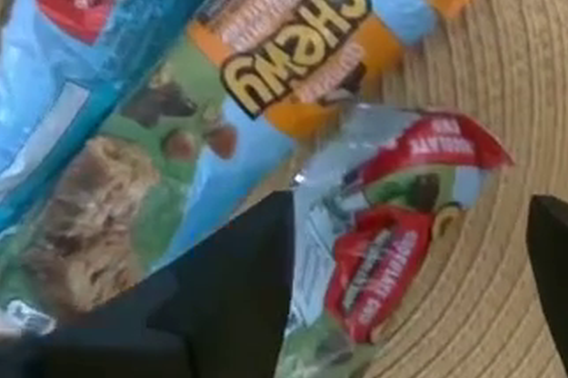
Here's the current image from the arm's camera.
Query: Asked which side of the silver bar near (387, 221) the blue bar near (281, 45) is on, which answer would be a lie, left or right?
(1) left
(2) right
Result: 2
Query: If a cursor that belongs on the silver bar near (387, 221) sat on the blue bar near (281, 45) instead, which way would it be off, left or right?
(1) left
(2) right
Result: 1
